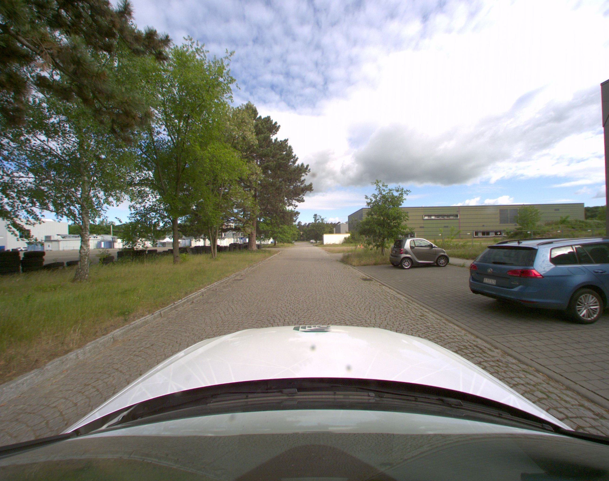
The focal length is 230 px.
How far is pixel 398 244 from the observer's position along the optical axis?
1186 cm

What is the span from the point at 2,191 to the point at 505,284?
1441cm

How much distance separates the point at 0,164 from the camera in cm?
675

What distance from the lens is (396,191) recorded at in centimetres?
1478

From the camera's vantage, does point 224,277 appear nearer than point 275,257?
Yes

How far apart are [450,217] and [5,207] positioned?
7923 centimetres

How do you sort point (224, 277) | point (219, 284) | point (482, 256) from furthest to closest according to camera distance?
1. point (224, 277)
2. point (219, 284)
3. point (482, 256)

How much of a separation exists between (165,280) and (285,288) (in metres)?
3.98

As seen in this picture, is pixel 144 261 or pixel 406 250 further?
pixel 144 261

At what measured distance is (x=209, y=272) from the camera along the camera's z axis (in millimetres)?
9581

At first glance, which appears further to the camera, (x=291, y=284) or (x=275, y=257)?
(x=275, y=257)

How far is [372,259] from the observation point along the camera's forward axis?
14.2 m

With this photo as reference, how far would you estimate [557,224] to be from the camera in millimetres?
51189

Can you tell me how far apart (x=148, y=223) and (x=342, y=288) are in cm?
1280

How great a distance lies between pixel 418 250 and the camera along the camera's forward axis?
11558mm

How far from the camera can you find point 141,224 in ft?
46.4

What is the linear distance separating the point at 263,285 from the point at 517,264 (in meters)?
6.75

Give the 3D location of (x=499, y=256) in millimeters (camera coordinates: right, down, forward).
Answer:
(3995, 360, 4774)

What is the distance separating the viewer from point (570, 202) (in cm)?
6821

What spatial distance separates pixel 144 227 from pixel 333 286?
483 inches

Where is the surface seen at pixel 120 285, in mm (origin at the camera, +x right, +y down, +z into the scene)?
(-5459, 1337, 6624)

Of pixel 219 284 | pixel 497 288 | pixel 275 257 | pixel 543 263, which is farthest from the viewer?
pixel 275 257

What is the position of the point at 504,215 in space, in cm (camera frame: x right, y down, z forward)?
(5815, -685, 6780)
